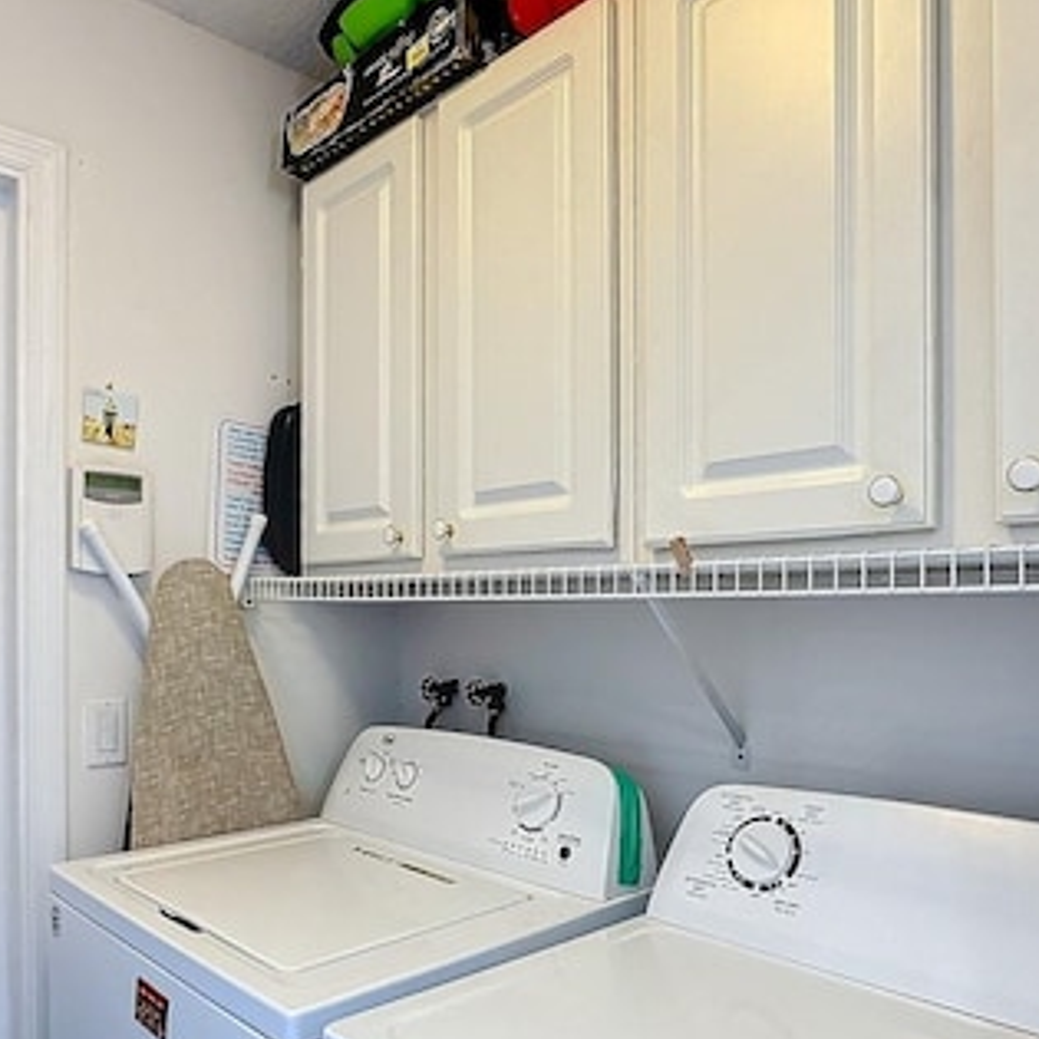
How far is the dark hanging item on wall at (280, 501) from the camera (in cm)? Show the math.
Endpoints: (283, 405), (282, 574)
Real span ≈ 36.6 cm
Span in pixels = √((283 − 282)² + (574 − 405)²) = 169 px
Focal length ≈ 890 px
Depth = focal length × real span / span in pixels = 890 × 36.6 / 169 = 192.7 cm
